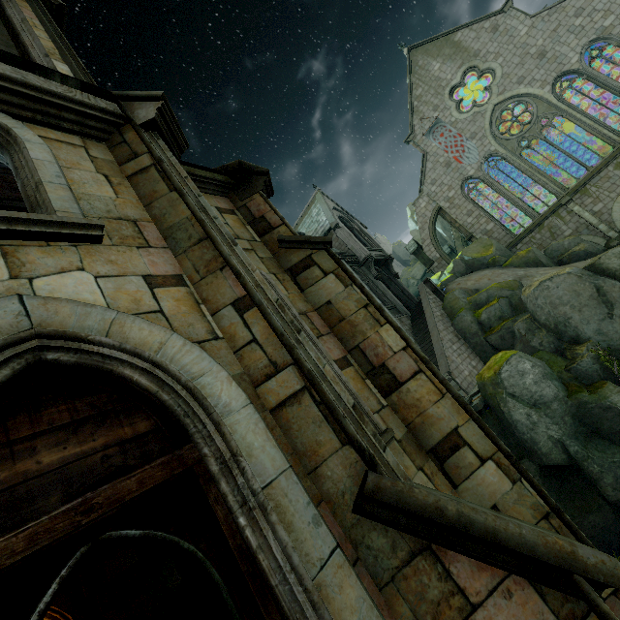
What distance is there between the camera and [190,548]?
1955 millimetres

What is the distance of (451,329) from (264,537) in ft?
66.5

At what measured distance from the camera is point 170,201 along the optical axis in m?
3.93

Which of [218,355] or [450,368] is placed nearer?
[218,355]

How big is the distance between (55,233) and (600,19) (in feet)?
117

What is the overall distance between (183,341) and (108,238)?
4.79 feet

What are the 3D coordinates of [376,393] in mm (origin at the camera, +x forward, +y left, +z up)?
(4645, -994, -1255)

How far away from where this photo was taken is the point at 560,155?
46.5 meters

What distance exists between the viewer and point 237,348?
3.12 meters

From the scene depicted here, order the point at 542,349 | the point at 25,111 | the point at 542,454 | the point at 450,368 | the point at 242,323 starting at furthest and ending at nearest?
the point at 450,368
the point at 542,349
the point at 542,454
the point at 25,111
the point at 242,323

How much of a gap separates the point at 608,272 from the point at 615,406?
5530 mm

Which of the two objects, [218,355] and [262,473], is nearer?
[262,473]

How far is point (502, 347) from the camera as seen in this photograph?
711 inches

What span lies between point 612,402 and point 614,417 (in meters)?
0.49

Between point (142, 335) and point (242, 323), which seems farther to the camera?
point (242, 323)

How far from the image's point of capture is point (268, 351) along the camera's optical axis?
3082 millimetres

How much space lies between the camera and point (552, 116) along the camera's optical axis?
24047 millimetres

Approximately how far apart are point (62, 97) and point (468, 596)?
6.73m

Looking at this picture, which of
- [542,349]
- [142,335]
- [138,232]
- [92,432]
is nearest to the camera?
[92,432]

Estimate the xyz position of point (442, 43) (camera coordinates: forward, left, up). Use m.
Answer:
(28.06, -11.97, 24.16)

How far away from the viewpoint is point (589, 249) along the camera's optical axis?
20094mm

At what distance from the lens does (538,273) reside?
19672mm

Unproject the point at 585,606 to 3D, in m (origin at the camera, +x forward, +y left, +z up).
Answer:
(2.20, -1.96, -2.11)
